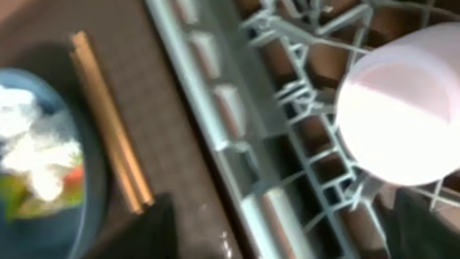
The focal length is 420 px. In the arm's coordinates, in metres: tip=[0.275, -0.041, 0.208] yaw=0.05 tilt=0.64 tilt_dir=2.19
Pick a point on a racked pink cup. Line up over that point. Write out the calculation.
Racked pink cup: pixel (433, 92)
Going straight down, the gripper lands at: (357, 174)
Error right in the image ≈ 0.032 m
Error up in the image ≈ 0.033 m
Image right, in the arm's axes = (cos(yaw), sin(yaw)) = (cos(0.05), sin(0.05)) = (0.999, 0.050)
Image up, in the arm's axes = (-sin(yaw), cos(yaw)) = (-0.050, 0.999)
Move = error right × image right + error up × image up = 0.032 × (0.999, 0.050) + 0.033 × (-0.050, 0.999) = (0.030, 0.035) m
New position = tip + move = (0.275, -0.041) + (0.030, 0.035) = (0.305, -0.006) m
Length of the move = √(0.030² + 0.035²) = 0.046 m
Already lined up (within 0.02 m)? 0.046 ≥ 0.02, so no
